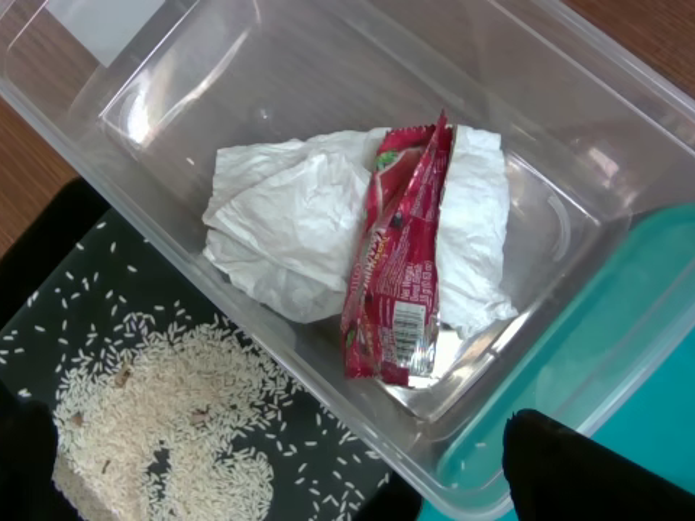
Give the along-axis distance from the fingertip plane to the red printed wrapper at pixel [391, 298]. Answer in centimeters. Approx. 13.7 cm.
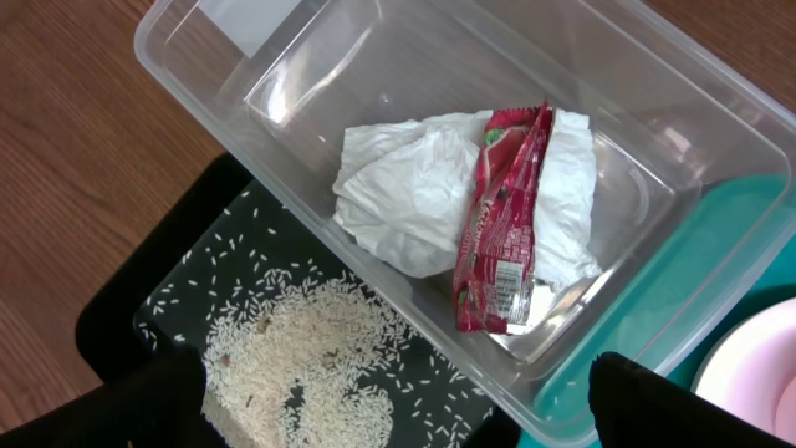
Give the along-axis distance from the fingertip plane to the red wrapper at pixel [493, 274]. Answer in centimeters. Approx. 13.1 cm.
